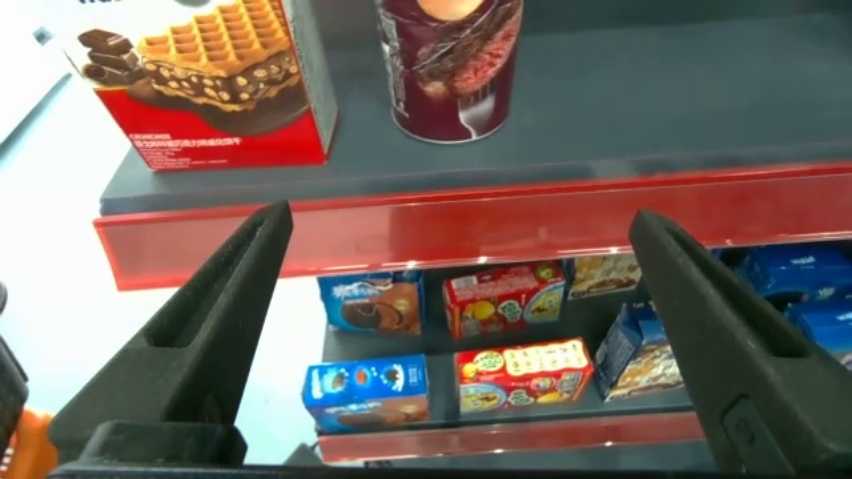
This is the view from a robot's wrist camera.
Whats the length of the orange box located at <513, 377>
Reply in plain English. I'd say 143 mm.
From this vantage point, how far off is the orange box located at <513, 377>? Reply in plain English. It's roughly 456 mm from the lens.
Let me check the distance from the wafer box located at <205, 71> to the orange box located at <513, 377>. Reply in plain English. Estimated: 395 mm.
